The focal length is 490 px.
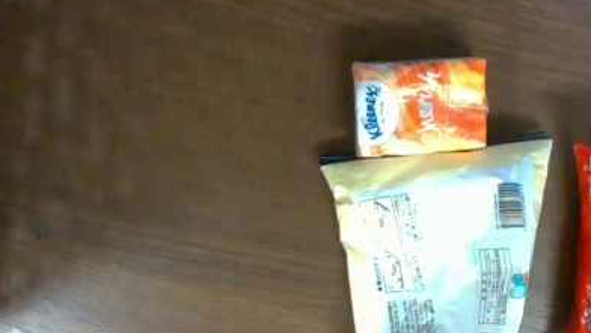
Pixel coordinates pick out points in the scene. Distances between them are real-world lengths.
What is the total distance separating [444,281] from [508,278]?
3.5 cm

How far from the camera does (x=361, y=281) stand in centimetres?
28.3

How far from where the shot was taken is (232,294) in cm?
32.6

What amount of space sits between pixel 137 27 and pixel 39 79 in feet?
0.23

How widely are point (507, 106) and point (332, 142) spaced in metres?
0.11

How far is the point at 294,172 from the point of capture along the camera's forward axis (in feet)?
1.02

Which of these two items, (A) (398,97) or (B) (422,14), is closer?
(A) (398,97)

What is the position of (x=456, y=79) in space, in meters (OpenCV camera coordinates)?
(0.088, -0.048, 0.260)

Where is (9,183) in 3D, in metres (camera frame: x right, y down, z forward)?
(-0.179, 0.011, 0.338)

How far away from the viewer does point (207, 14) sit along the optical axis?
306 millimetres

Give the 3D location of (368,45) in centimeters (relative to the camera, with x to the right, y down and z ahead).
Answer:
(4.5, -7.2, 29.4)

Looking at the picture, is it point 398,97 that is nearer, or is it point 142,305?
point 398,97

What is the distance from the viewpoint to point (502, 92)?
0.28 m

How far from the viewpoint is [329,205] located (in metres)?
0.31

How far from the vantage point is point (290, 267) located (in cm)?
31.9

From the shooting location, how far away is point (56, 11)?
31.9 cm

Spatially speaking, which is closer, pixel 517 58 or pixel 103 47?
pixel 517 58

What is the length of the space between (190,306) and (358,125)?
166 mm

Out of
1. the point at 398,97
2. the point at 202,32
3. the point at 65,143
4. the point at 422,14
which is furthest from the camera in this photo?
the point at 65,143

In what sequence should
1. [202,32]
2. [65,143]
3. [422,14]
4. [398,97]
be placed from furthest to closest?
[65,143] → [202,32] → [422,14] → [398,97]

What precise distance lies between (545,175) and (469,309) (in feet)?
0.29

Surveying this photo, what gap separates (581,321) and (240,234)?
0.22 m

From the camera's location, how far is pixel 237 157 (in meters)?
0.31
